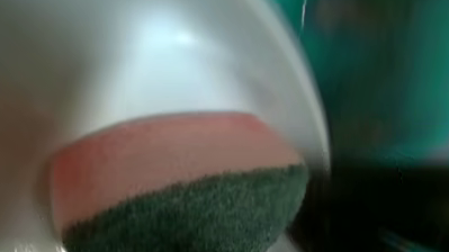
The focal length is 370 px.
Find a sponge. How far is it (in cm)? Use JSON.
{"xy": [177, 205], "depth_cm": 7.9}
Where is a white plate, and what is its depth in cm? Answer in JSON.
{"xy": [1, 59], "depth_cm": 7.2}
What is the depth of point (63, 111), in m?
0.081
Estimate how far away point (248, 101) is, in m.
0.101
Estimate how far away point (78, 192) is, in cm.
8.4
